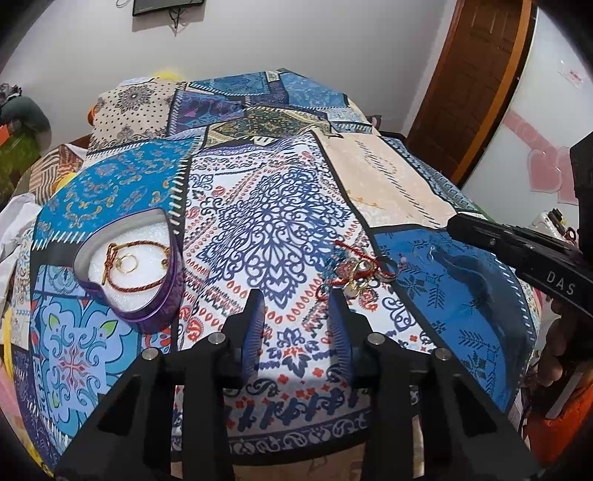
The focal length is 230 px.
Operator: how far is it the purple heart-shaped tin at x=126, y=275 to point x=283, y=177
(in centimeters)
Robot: approx. 15.8 cm
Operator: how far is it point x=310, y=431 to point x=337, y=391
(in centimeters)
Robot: approx. 2.4 cm
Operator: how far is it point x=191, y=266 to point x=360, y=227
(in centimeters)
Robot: approx. 14.3 cm
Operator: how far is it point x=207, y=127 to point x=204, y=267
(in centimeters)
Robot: approx. 32.0 cm
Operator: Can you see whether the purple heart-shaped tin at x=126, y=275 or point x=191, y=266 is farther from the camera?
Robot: point x=191, y=266
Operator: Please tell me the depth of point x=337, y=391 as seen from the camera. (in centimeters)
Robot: approx. 8.8 cm
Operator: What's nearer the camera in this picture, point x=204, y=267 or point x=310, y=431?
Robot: point x=310, y=431
